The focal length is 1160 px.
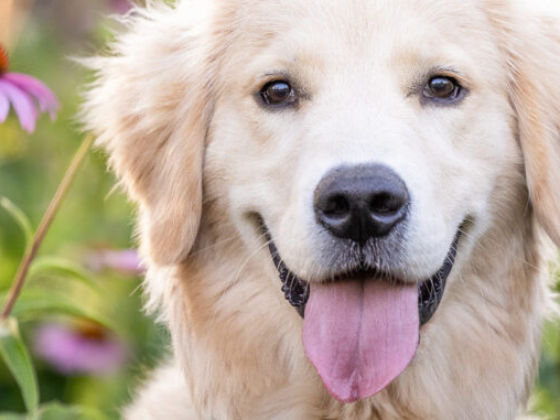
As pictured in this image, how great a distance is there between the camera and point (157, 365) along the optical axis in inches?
126

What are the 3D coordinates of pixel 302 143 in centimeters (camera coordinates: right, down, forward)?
(4, -12, 208)

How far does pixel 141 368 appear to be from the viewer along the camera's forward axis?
296 cm

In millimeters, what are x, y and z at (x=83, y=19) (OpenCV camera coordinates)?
(-808, -782, 4834)

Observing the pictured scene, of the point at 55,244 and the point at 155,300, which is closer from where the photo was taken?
the point at 155,300

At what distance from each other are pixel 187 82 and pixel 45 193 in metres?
1.57

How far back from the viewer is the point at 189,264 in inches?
91.3

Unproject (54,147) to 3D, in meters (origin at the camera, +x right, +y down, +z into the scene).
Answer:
(-0.80, -0.22, 4.17)

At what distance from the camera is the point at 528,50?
2.32 m

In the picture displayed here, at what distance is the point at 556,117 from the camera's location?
231cm

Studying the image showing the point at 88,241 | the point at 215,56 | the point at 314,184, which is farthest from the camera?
the point at 88,241

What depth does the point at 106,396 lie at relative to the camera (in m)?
3.54

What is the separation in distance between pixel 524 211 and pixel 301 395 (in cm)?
57

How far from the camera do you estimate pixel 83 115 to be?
2797 mm

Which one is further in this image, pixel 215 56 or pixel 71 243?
pixel 71 243

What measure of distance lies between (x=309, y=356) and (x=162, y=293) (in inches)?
19.2

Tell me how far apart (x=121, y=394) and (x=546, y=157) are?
1762 mm

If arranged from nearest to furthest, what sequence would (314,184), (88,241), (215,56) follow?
(314,184), (215,56), (88,241)

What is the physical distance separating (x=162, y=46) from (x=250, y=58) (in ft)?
0.93

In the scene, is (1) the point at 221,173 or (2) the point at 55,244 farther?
(2) the point at 55,244

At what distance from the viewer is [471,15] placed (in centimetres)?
228

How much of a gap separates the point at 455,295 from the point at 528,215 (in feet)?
0.77

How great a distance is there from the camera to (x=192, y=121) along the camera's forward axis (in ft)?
7.58
